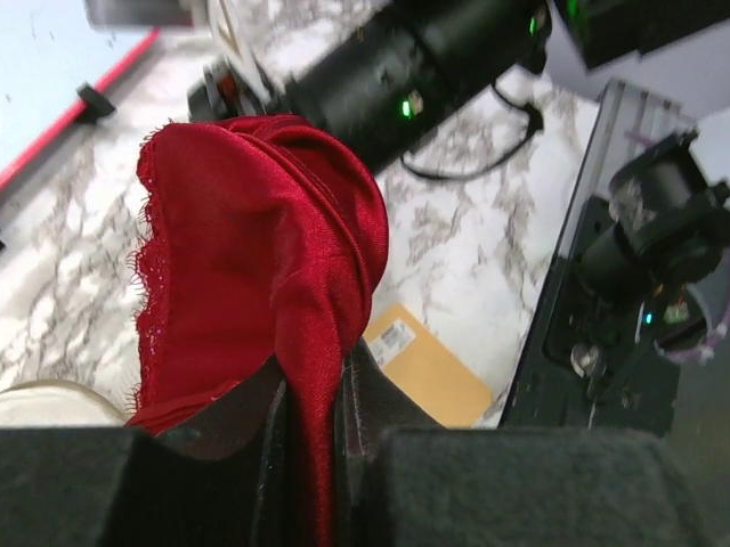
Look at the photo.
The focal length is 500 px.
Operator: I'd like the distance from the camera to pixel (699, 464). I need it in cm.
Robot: 38.5cm.
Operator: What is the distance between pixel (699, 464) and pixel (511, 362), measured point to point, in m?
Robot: 0.159m.
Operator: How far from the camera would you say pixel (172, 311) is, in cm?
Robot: 17.1cm.
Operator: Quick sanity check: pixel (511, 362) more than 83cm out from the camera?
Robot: Nope.
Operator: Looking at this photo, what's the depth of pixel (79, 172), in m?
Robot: 0.410m.
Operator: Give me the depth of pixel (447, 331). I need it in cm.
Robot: 40.4cm.
